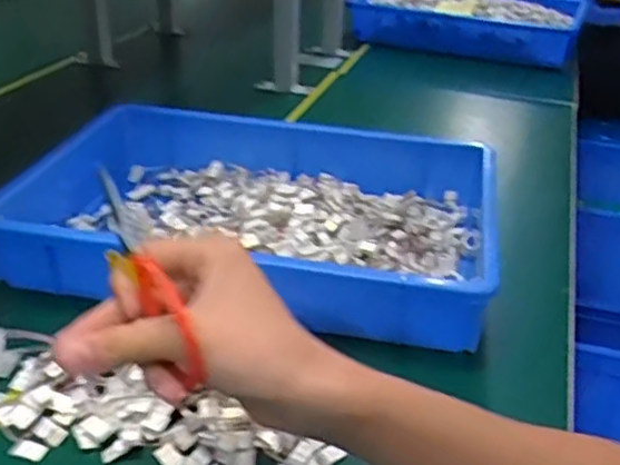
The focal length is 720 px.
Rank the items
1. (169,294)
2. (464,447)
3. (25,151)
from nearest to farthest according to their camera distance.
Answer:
(169,294) < (464,447) < (25,151)

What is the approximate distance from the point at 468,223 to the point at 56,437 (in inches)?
17.81

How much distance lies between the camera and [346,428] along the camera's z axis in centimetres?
36.4

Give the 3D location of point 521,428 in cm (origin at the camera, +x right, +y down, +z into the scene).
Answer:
(11.7, 10.9, 39.1)

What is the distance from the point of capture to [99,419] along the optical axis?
49.5cm

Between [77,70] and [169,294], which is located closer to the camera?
[169,294]

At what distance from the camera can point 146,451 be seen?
1.573 feet

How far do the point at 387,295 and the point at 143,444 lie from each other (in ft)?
0.672

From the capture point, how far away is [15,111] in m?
1.174

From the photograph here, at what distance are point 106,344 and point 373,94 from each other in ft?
3.635

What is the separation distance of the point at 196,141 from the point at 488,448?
21.73 inches

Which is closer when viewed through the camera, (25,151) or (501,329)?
(501,329)

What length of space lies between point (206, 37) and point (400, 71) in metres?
0.384

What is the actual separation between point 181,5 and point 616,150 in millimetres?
1179

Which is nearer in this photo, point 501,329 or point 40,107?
point 501,329

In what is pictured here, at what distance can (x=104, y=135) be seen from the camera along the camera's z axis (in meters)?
0.806

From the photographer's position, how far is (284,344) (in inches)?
14.06

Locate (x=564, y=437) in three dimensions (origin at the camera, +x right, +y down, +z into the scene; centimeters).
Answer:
(14.4, 11.6, 39.7)

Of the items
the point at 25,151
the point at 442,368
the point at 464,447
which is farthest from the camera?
the point at 25,151

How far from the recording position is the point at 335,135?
2.621 ft

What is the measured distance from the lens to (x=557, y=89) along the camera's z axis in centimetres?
119.0

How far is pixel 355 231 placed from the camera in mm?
679

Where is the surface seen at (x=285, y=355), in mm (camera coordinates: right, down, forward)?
(-12, 61, 354)
